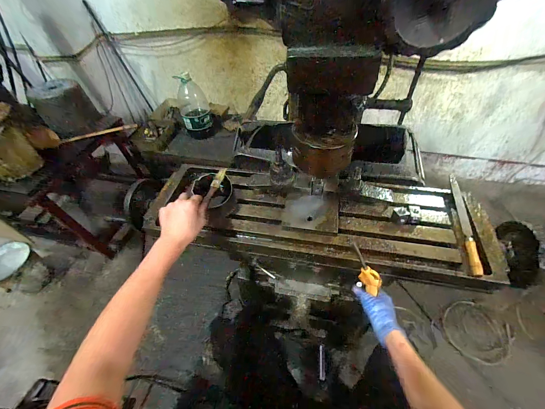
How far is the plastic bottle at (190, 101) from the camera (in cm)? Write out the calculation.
Edge pixels: (183, 72), (204, 138)
Real span ≈ 41.5 cm
Apparent span = √((204 − 183)² + (138 − 72)²) = 69 px
Focal length ≈ 240 px
Distance from the camera = focal length × real span ÷ apparent span = 240 × 41.5 ÷ 69 = 144.3 cm
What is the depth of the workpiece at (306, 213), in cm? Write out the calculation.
Edge pixels: (281, 214), (337, 214)
Real span ≈ 13.4 cm
Apparent span = 337 − 281 = 56 px
Distance from the camera = focal length × real span ÷ apparent span = 240 × 13.4 ÷ 56 = 57.4 cm
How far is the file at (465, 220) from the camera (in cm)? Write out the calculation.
Edge pixels: (454, 176), (476, 277)
Real span ≈ 23.3 cm
Apparent span = √((476 − 454)² + (277 − 176)²) = 103 px
Distance from the camera = focal length × real span ÷ apparent span = 240 × 23.3 ÷ 103 = 54.3 cm
